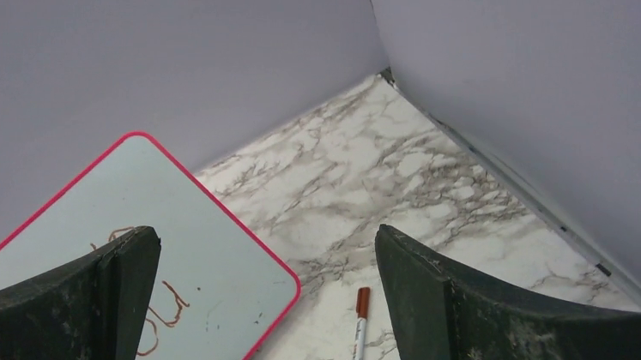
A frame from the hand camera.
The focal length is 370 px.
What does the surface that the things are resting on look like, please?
White and grey marble pattern
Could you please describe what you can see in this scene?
A white board with a pinkish-red rim and some brownish marks on it lies at the left, and a slim white pen-like item with a reddish-brown end lies near the bottom. Two dark gripper fingers reach in from the lower edge, and plain grey panels stand behind and to the right of the marbled surface.
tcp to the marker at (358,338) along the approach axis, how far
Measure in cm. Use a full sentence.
The fingertips would draw even with the marker at (358,338) after a forward move of 6.0 cm.
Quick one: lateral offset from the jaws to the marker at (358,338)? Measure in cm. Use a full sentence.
Measured left/right from the fingertips, the marker at (358,338) sits 9.7 cm right.
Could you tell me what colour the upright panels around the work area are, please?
Grey
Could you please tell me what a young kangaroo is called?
A joey
